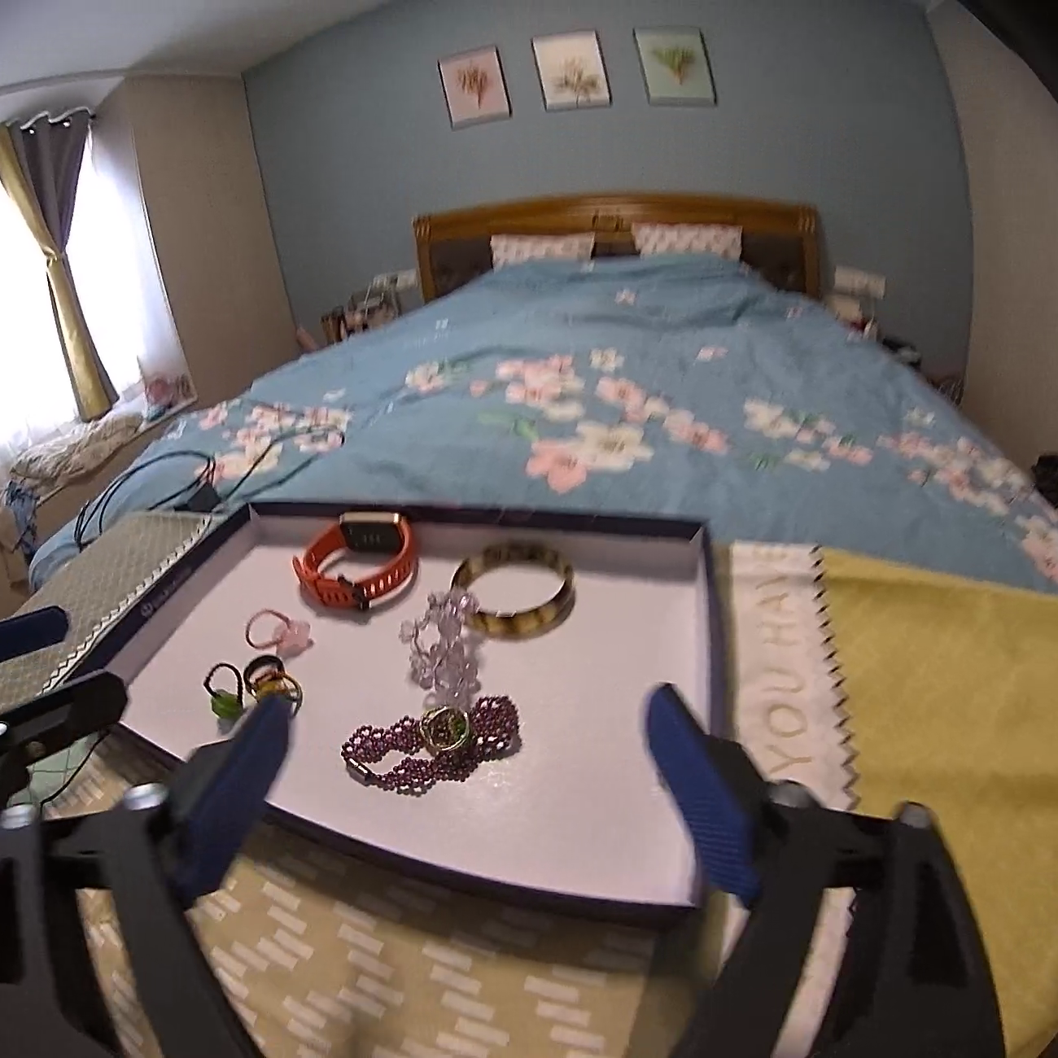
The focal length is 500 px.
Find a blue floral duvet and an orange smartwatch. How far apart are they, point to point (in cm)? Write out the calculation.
Blue floral duvet: pixel (686, 387), depth ≈ 73.1 cm
Orange smartwatch: pixel (360, 531), depth ≈ 29.7 cm
Difference in the image plane ≈ 50.5 cm
Depth difference = 73.1 - 29.7 = 43.4 cm
Distance = √(difference in the image plane² + depth difference²) = √(50.5² + 43.4²) = 66.6 cm
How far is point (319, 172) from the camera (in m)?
1.983
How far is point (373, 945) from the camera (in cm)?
12.6
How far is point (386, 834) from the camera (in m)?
0.160
